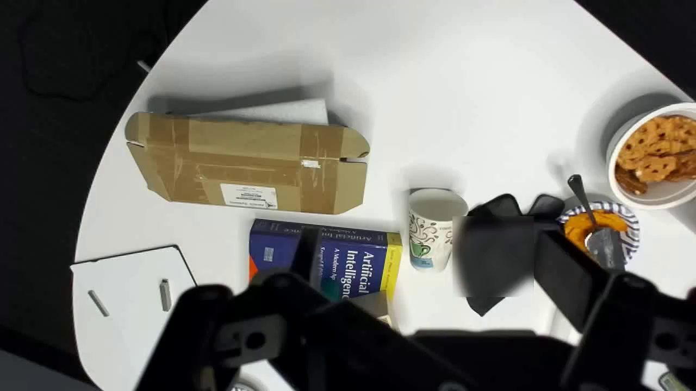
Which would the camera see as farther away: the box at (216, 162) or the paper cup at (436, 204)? the paper cup
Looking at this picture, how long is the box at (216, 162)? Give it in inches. 12.2 in
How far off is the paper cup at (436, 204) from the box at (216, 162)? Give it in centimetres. 32.0 cm
